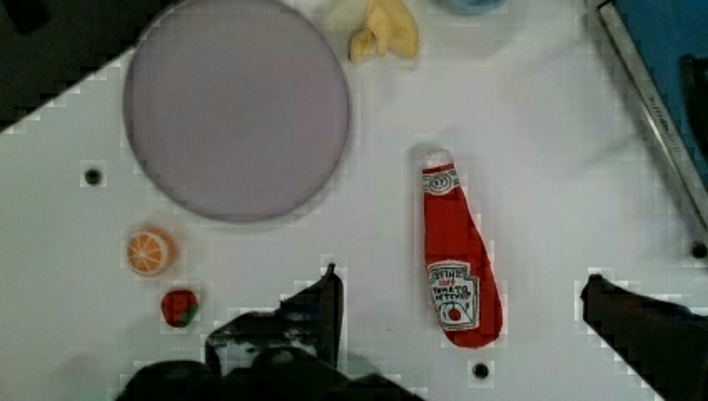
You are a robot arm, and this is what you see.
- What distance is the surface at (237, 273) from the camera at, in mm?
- 569 mm
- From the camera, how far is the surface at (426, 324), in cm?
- 56.6 cm
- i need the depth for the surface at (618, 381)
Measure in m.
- 0.561 m
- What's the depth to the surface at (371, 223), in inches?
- 22.5 in
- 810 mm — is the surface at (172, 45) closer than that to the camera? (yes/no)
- yes
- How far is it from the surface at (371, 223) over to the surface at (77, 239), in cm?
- 32.4 cm
